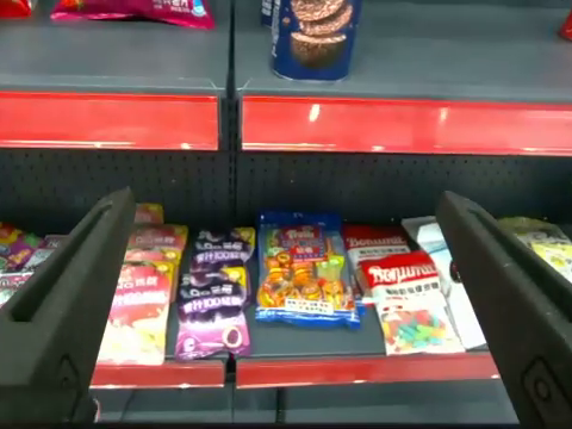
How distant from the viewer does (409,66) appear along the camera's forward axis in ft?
1.125

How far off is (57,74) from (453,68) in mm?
324

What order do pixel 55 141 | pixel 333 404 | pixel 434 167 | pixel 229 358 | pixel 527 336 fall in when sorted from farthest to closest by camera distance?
pixel 333 404
pixel 434 167
pixel 229 358
pixel 55 141
pixel 527 336

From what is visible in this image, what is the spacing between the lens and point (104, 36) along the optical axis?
0.365m

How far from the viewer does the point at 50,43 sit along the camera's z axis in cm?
34.2

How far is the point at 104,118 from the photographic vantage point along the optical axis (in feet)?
0.902

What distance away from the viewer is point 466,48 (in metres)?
0.397

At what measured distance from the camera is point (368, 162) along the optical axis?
71.0cm

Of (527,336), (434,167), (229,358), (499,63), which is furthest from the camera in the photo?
(434,167)

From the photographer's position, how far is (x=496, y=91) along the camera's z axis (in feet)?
1.022

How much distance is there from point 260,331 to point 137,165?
13.72 inches

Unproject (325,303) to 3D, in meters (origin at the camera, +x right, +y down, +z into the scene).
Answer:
(0.061, 0.140, 0.609)

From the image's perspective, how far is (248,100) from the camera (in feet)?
0.936

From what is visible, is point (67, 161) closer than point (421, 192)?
Yes

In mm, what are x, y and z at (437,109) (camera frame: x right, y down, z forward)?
(113, -79, 299)

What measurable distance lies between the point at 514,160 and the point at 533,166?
4.8 centimetres

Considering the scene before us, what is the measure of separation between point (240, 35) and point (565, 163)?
69.3cm

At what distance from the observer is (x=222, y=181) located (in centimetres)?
69.9

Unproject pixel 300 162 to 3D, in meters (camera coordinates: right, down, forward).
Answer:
(0.025, -0.090, 0.690)

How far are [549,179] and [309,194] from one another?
0.472 meters

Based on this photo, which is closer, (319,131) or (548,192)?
(319,131)

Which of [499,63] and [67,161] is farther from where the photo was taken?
[67,161]

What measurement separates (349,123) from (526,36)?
301 mm
